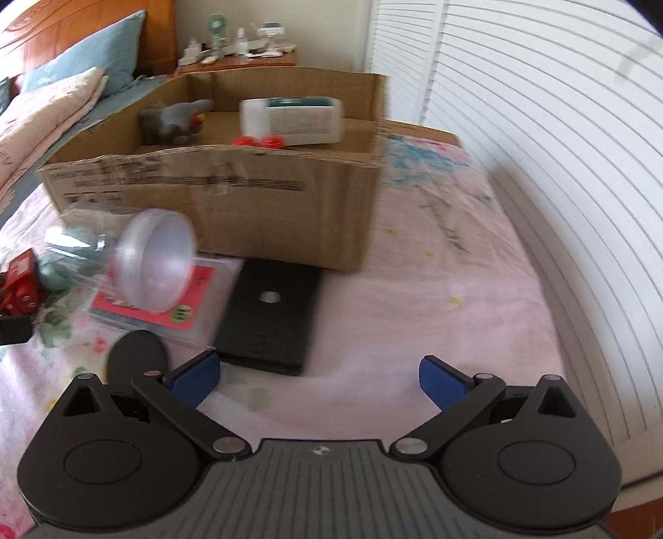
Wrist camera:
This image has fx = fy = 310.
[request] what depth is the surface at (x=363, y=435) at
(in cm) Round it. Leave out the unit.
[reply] 13
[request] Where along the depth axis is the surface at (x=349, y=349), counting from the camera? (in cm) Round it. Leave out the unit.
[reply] 16
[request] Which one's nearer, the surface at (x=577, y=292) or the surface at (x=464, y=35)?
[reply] surface at (x=577, y=292)
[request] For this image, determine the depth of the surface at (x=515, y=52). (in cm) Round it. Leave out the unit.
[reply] 29
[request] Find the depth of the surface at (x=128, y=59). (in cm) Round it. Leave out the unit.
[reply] 75
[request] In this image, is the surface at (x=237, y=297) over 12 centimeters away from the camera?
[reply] Yes.
